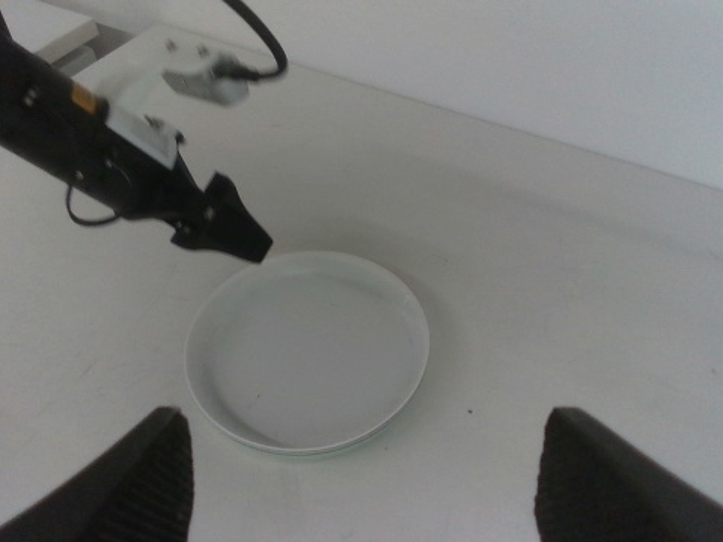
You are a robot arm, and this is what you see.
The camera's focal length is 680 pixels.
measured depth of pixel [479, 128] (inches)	28.4
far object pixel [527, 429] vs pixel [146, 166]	pixel [527, 429]
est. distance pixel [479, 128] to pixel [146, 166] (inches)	15.9
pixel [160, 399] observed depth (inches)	20.5
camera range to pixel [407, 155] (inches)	27.5
